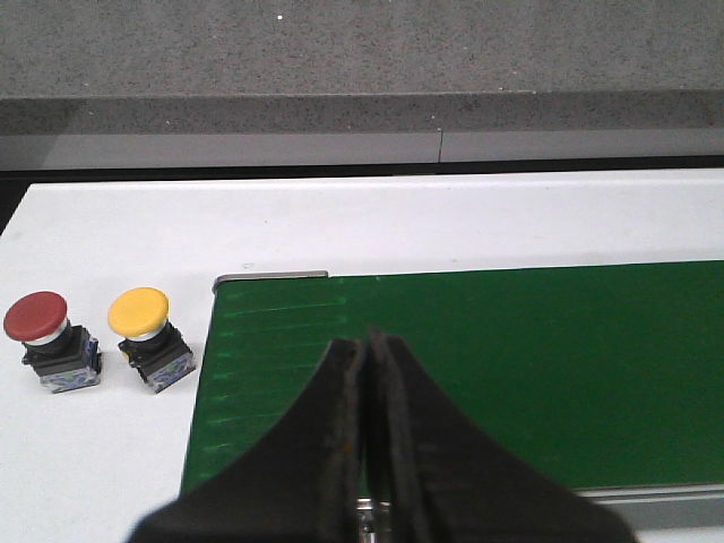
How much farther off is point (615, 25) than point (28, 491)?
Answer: roughly 216 mm
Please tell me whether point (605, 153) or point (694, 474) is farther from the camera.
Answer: point (605, 153)
